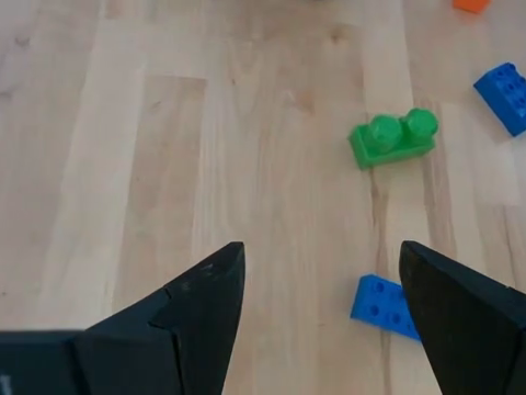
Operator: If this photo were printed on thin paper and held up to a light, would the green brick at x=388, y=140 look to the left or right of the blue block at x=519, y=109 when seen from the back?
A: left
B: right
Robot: B: right
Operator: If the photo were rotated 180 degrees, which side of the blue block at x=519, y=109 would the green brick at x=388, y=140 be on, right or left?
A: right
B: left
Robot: A: right
